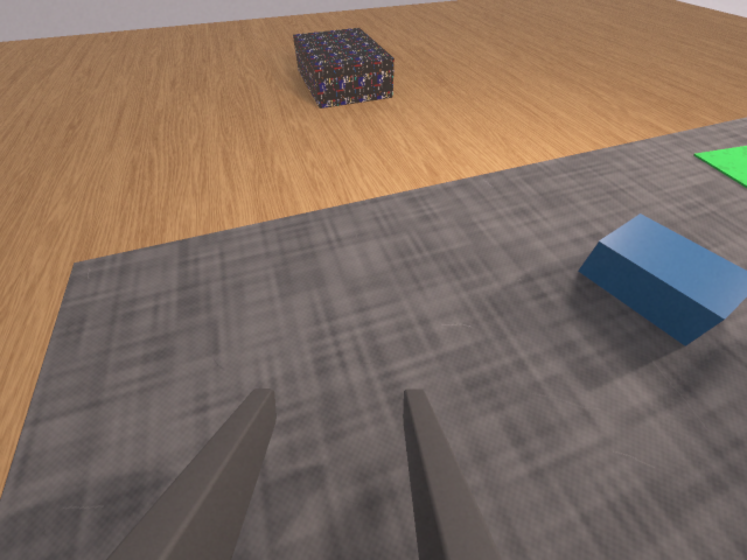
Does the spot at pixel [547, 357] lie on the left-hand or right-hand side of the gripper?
Easy: right.
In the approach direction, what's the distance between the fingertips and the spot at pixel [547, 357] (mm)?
31 millimeters.
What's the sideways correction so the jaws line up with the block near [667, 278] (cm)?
Maybe 14 centimeters right.
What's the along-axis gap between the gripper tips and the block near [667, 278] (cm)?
4 centimeters.
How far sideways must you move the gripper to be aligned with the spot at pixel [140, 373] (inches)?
Should be 3 inches left.
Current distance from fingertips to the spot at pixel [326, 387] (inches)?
roughly 1 inch
